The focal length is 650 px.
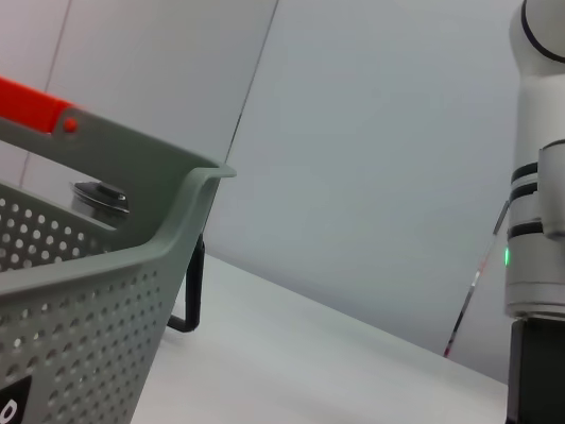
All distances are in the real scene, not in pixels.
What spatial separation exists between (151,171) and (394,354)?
0.48 m

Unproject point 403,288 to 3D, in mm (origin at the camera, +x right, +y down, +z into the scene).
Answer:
(167, 106, 897)

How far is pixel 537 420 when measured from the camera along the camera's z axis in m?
0.37

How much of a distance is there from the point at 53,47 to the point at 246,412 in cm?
35.2

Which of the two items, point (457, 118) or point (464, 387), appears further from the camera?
point (457, 118)

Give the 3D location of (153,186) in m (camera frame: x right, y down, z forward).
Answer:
(-0.076, -0.015, 0.382)

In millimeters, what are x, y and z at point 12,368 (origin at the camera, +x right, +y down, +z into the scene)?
(-90, 52, 217)

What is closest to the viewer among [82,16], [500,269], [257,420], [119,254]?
[119,254]

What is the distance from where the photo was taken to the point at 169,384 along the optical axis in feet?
1.66

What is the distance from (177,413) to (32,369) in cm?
25.3

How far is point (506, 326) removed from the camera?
86.7cm

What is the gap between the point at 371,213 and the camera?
90.2 cm

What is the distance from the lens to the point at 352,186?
2.973 feet

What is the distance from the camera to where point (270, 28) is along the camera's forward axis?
921 mm

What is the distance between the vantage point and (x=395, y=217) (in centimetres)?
89.4

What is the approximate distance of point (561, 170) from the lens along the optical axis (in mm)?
376

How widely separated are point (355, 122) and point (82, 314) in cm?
69.5

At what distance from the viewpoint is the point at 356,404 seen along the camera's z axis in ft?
1.94

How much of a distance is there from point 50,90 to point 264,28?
0.41 m

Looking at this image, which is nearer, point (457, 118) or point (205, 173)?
point (205, 173)

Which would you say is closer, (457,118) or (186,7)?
(186,7)

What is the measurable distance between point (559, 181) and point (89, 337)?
271 mm

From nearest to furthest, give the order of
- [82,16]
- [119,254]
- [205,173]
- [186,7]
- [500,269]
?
[119,254]
[205,173]
[82,16]
[186,7]
[500,269]
